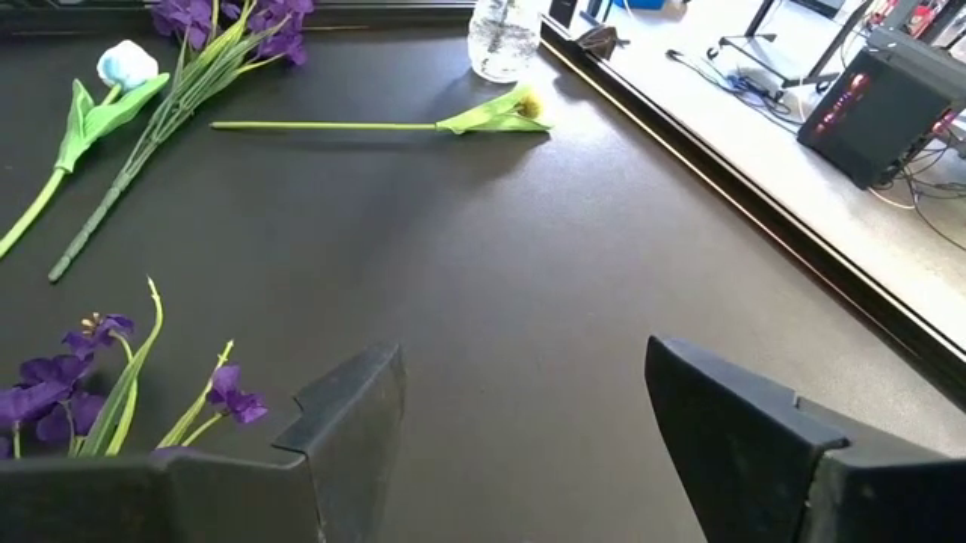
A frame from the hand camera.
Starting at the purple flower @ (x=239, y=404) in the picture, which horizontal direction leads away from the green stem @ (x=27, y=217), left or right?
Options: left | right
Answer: right
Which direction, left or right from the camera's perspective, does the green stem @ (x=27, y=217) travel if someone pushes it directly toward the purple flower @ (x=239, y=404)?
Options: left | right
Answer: right
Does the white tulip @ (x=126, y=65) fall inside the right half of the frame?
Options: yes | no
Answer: no
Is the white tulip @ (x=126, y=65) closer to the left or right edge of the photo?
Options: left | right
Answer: left
